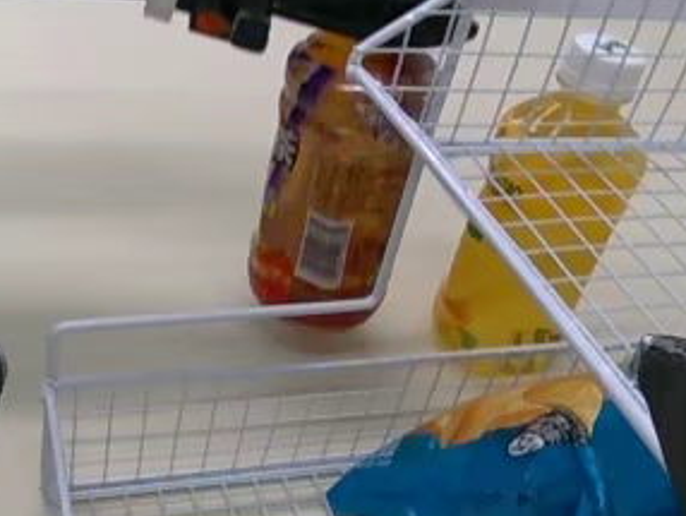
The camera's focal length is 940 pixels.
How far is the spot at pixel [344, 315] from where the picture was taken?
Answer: 38.7 cm.
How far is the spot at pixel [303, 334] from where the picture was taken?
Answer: 42.2 cm.
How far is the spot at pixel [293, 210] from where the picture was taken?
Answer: 36.6 cm.
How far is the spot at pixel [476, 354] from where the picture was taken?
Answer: 37.3 cm.
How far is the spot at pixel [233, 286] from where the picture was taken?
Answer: 43.9 cm.
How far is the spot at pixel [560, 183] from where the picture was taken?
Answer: 38.1 cm.
